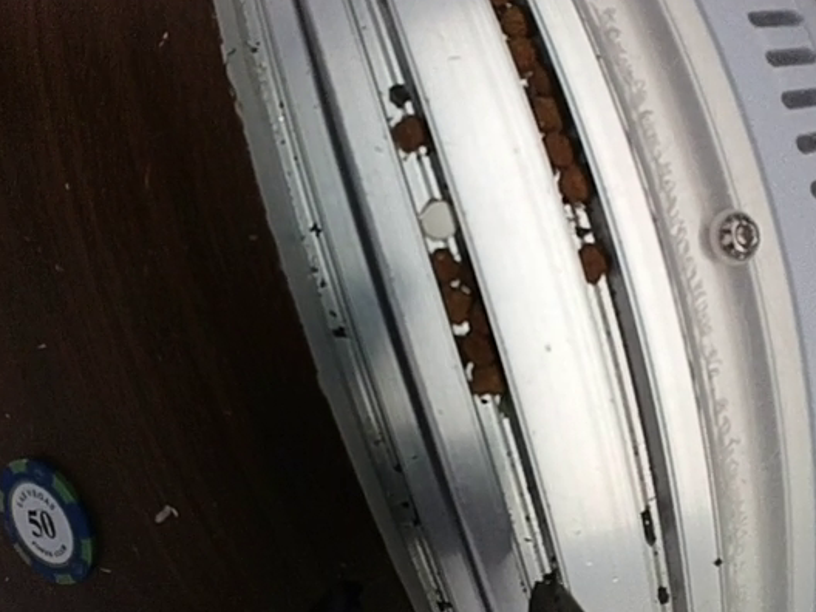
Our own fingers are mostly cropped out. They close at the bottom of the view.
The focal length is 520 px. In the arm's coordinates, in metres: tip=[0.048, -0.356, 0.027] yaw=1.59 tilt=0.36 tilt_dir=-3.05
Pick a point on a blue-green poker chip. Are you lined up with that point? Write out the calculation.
Blue-green poker chip: pixel (47, 524)
Where the gripper would land: (449, 557)
Gap right in the picture ≈ -0.117 m
Gap up in the picture ≈ -0.003 m
Picture right, in the arm's axes = (cos(yaw), sin(yaw)) = (cos(1.59), sin(1.59)) = (-0.019, 1.000)
Picture up, in the arm's axes = (-sin(yaw), cos(yaw)) = (-1.000, -0.019)
Move = gap right × picture right + gap up × picture up = -0.117 × (-0.019, 1.000) + (-0.003) × (-1.000, -0.019) = (0.005, -0.117) m
Goal = tip + move = (0.048, -0.356) + (0.005, -0.117) = (0.053, -0.473) m
Length of the move = √(0.005² + (-0.117)²) = 0.117 m
Lined up (within 0.02 m)? 0.117 ≥ 0.02, so no
